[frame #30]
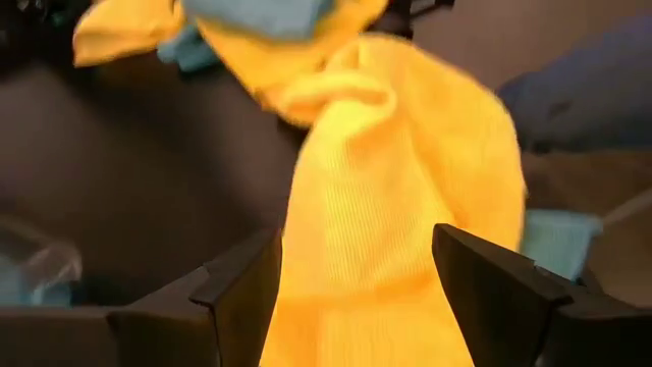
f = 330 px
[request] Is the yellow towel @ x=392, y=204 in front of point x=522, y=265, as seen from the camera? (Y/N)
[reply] N
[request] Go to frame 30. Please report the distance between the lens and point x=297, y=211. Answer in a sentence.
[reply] The camera is 19.0 cm from point x=297, y=211.
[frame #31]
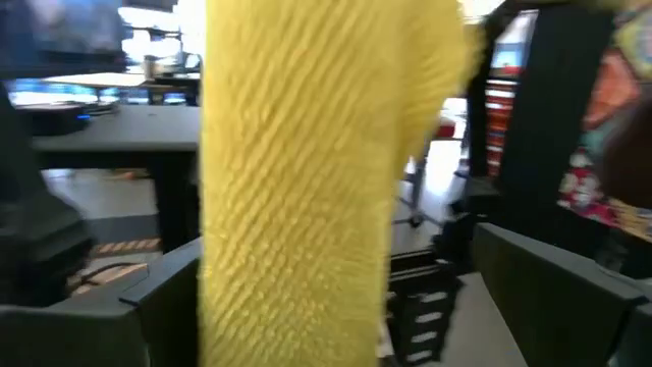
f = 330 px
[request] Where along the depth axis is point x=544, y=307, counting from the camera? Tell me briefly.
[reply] Close to 7.6 cm.
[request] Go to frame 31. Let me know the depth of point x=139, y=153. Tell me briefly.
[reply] 67.6 cm or so.
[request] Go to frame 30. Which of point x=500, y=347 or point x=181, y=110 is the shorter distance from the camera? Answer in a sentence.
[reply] Point x=500, y=347 is in front.
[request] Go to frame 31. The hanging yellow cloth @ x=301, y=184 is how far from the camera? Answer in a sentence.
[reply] Its depth is about 6.2 cm.
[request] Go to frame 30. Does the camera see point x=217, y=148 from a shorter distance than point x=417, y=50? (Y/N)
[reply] N
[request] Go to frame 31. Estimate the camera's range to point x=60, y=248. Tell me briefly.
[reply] About 34.5 cm.
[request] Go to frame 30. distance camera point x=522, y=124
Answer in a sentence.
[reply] The depth is 61.7 cm.
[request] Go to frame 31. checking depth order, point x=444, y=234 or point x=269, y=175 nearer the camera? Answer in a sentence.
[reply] Pretty sure it's point x=269, y=175.
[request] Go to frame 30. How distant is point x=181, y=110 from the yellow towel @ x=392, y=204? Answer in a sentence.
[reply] It comes to 24.1 cm.
